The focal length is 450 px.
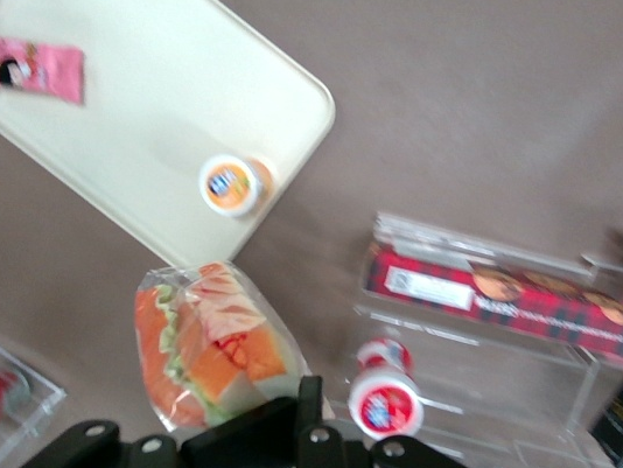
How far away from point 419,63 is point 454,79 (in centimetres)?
4.0

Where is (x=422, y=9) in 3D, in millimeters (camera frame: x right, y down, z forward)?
(115, -231, 459)

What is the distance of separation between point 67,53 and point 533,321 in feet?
1.76

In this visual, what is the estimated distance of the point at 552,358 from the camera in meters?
0.48

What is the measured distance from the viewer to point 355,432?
41.2cm

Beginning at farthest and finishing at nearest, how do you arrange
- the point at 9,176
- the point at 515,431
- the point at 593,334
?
the point at 9,176, the point at 515,431, the point at 593,334

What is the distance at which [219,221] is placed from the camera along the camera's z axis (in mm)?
517

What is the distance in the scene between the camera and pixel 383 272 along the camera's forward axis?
39.4 centimetres

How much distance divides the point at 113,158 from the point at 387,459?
1.669 ft

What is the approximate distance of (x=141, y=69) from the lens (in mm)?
505

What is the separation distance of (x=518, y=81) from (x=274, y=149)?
0.27m

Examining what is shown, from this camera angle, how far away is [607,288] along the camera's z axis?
18.52 inches

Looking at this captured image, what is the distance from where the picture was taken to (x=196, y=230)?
52.3 cm

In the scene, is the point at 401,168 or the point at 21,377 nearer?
the point at 401,168

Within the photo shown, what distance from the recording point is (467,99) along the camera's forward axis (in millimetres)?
466

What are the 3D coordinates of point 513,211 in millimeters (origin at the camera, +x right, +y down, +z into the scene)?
(219, -24, 476)

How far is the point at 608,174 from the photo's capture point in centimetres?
45.8

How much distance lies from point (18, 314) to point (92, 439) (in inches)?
22.16

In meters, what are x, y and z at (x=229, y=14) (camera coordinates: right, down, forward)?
(-0.087, -0.233, 0.482)

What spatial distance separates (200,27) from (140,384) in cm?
42.8

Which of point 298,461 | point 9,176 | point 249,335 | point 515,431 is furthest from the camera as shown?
point 9,176

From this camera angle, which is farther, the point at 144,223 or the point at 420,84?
the point at 144,223

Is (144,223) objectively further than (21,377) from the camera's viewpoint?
No
